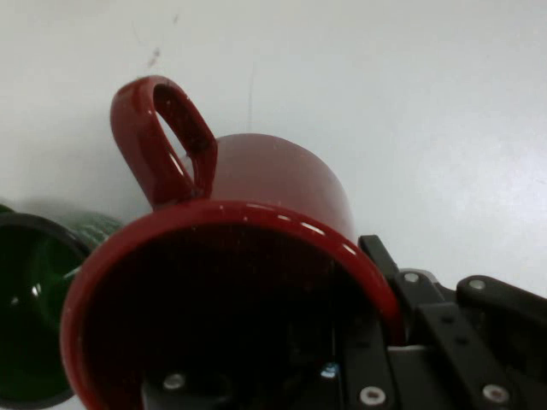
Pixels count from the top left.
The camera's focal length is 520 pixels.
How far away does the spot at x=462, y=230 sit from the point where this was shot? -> I'd estimate 309 mm.
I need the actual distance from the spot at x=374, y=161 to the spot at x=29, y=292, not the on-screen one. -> Roughly 220 mm.
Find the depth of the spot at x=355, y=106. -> About 302 mm.
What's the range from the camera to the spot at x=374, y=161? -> 306 mm from the camera.
